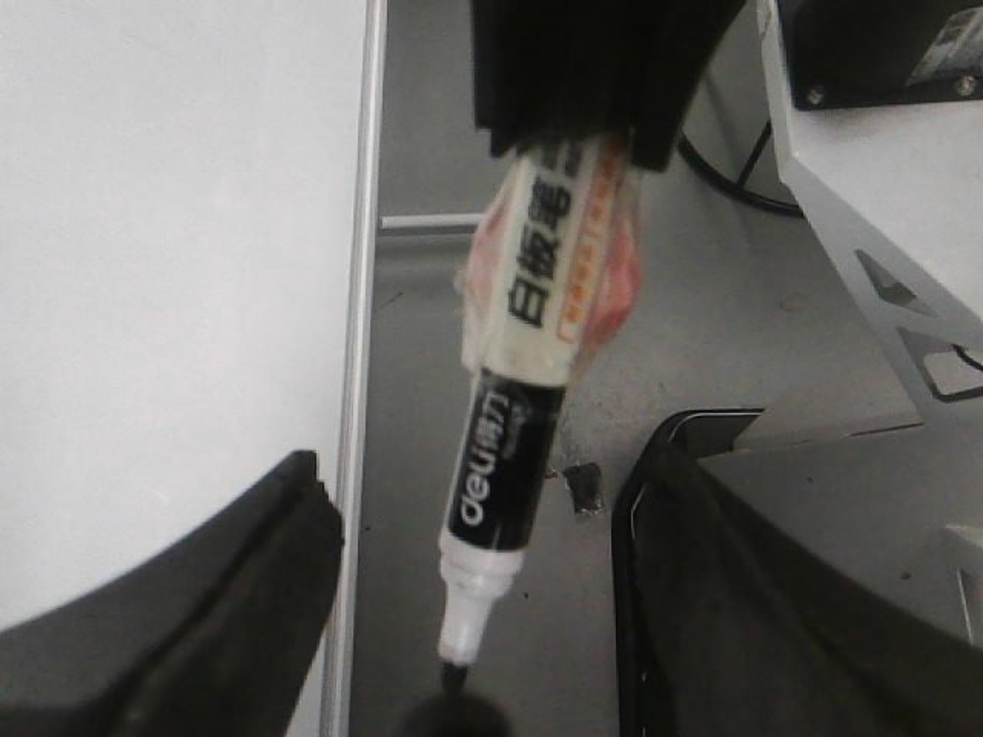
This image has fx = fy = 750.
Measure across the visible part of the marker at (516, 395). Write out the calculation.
Real size ≈ 9.3 cm
Edge pixels: (449, 687), (576, 141)
Size in pixels = √((576 - 449)² + (687 - 141)²) = 561 px
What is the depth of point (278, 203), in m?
0.413
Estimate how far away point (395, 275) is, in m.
1.127
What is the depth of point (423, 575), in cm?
98.3
